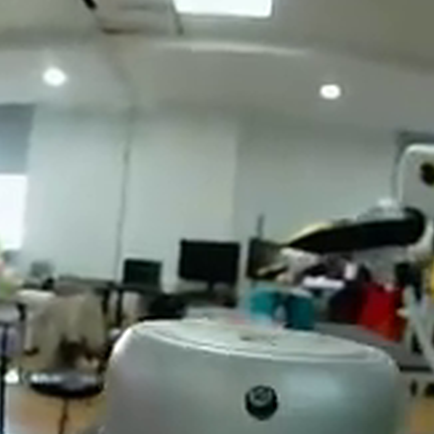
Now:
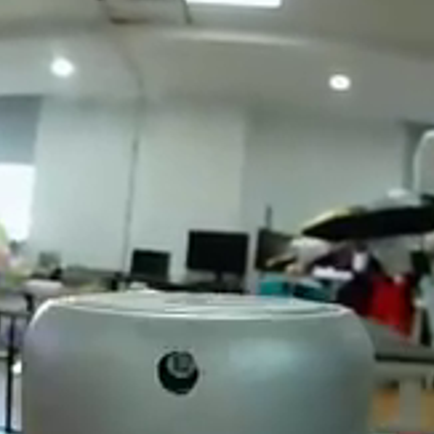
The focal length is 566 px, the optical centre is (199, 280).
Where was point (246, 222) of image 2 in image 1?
[237, 231]
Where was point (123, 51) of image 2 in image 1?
[115, 61]
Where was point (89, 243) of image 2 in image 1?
[81, 253]
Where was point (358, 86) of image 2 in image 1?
[348, 95]
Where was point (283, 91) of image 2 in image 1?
[274, 101]
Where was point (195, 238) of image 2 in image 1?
[187, 247]
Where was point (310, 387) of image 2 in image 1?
moved
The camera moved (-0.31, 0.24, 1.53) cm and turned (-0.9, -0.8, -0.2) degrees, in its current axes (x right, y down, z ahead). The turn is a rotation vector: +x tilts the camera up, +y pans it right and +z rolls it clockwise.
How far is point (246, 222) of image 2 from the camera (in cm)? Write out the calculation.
In image 1: (237, 231)
Lens distortion: small
Without the rotation = (237, 231) rotated by (0.9, 0.8, 0.2) degrees = (245, 222)
Shift in x = 245 - 246 = -1 px, too small to triangulate
Depth ≈ 509.2 cm
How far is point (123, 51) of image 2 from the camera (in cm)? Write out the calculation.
In image 1: (115, 61)
Lens distortion: too large to triangulate
Depth ≈ 409.3 cm
